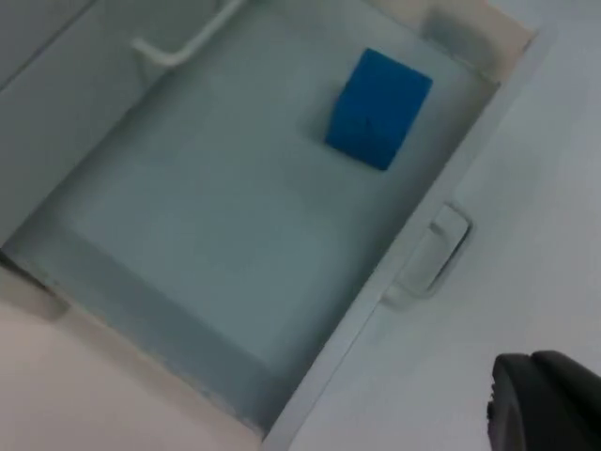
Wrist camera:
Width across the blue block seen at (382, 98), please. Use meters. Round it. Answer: Roughly 0.05 meters.
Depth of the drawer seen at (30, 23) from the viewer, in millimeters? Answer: Roughly 237 millimeters.
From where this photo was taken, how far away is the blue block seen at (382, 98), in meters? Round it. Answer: Roughly 0.37 meters.
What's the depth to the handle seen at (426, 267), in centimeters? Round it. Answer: Roughly 39 centimeters.
